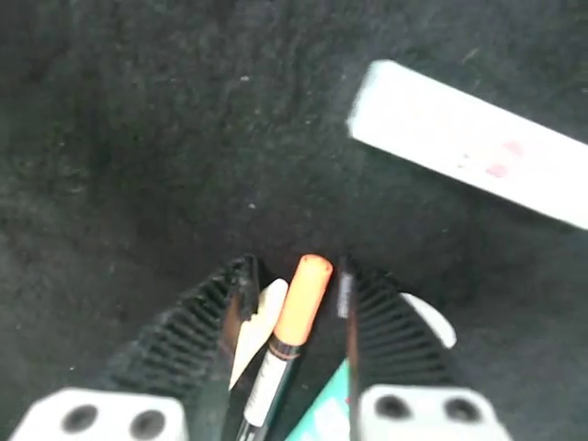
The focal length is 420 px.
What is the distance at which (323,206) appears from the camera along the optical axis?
0.122 metres

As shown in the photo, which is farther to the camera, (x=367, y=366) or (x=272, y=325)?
(x=272, y=325)

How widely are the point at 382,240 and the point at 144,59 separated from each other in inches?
3.27

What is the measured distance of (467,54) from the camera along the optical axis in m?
0.102

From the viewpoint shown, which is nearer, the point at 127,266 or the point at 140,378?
the point at 140,378

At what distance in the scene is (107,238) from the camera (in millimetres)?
130

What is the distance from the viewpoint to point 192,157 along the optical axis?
0.388 feet

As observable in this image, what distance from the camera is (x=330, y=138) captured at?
11.4 cm

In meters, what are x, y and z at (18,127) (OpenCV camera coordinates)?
(-0.075, -0.025, 0.117)

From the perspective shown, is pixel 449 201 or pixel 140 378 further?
pixel 449 201

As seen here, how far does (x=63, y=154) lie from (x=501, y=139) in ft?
0.384

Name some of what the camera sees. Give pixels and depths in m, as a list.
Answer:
- flat white oblong block (469, 143): 0.102 m

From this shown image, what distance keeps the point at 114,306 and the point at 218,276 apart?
0.148ft

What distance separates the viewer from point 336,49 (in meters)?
0.105

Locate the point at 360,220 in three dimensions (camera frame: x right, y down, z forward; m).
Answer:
(0.021, 0.001, 0.123)

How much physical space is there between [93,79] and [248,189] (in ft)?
0.165

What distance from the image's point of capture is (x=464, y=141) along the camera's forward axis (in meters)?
0.102

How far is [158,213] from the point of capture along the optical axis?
4.94 inches
